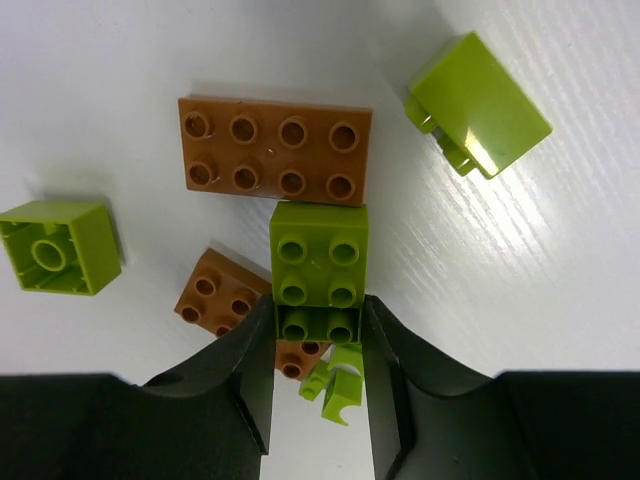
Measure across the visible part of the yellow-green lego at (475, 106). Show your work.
Physical span ≈ 2.4 cm
Opposite edges: (438, 137), (511, 77)
Apparent span = √((511 - 438)² + (137 - 77)²) = 94 px
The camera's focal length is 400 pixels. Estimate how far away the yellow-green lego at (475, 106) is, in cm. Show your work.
Distance from the camera = focal length · physical span / apparent span = 400 · 2.4 / 94 = 10.2 cm
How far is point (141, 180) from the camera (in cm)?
15.1
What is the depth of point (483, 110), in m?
0.096
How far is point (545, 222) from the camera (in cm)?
13.6
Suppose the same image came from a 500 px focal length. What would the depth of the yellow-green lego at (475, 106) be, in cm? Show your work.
Distance from the camera = focal length · physical span / apparent span = 500 · 2.4 / 94 = 12.8 cm
